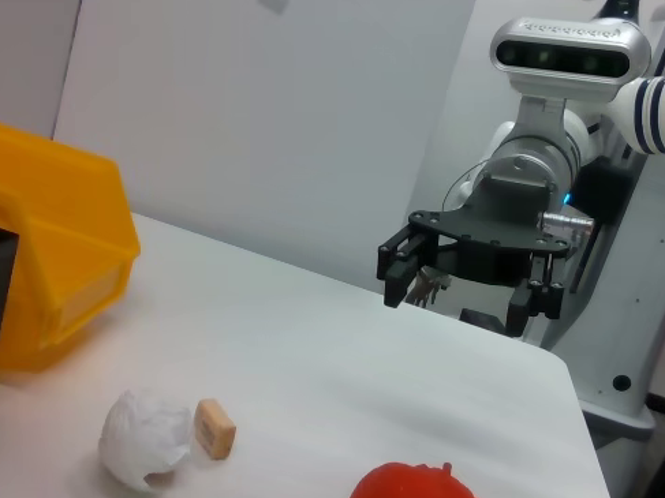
- Say the depth of the surface at column 141, row 98. A rough figure will do.
- approximately 36 inches
- Depth to the surface at column 212, row 425, please. A rough figure will do.
- approximately 20 inches
- how far away is the surface at column 127, row 134 from the camera in this shot
A rough figure will do.
- approximately 36 inches
- How far is the surface at column 213, row 296 from where the picture was taken? A rough figure will do.
- approximately 30 inches
- From where this photo was taken, how far away is the surface at column 657, row 281? A rough figure will do.
- approximately 82 inches
